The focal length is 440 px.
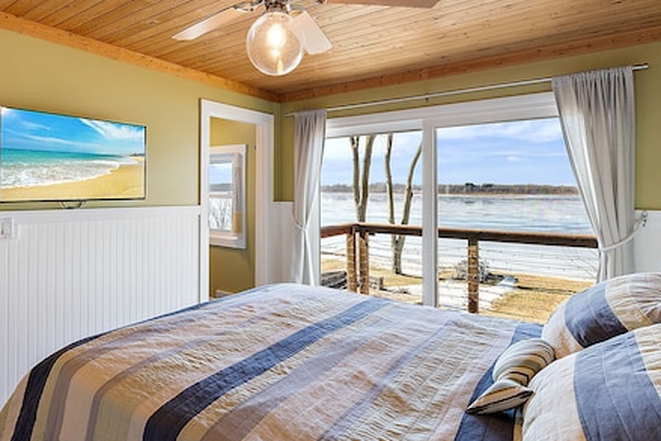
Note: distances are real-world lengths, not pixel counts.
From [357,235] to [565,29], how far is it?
2440 millimetres

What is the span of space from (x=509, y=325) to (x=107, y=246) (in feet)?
8.10

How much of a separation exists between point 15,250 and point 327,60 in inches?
97.5

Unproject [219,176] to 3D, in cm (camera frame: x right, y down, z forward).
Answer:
(-135, -53, 509)

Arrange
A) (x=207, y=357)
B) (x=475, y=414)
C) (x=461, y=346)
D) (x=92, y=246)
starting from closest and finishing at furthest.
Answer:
(x=475, y=414), (x=207, y=357), (x=461, y=346), (x=92, y=246)

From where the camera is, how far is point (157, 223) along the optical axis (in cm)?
325

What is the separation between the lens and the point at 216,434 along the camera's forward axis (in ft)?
3.71

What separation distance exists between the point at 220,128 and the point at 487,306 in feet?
10.9

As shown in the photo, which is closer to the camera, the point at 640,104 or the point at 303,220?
the point at 640,104

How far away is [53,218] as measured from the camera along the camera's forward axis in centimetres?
255

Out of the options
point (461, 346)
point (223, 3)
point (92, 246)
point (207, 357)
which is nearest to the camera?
point (207, 357)

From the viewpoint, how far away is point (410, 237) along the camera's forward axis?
4.08m

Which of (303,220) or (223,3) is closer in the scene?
(223,3)

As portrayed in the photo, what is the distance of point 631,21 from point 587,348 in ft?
7.50

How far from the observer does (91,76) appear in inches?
108

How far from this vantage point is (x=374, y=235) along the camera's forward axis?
4369 millimetres

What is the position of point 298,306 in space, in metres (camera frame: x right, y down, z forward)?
(-0.17, 0.43, 2.27)

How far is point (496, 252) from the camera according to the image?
3.71m

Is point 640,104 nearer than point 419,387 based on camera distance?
No

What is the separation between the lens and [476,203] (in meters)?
3.67

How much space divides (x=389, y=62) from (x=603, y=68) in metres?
1.39

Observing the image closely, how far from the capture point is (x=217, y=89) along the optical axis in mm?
3736

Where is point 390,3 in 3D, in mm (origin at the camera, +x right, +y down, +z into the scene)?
(235, -869, 1727)
